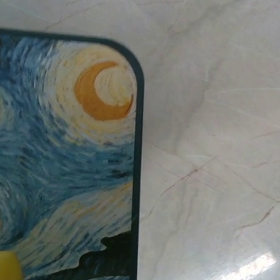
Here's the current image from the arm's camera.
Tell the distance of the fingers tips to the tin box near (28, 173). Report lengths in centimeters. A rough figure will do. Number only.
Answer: 6
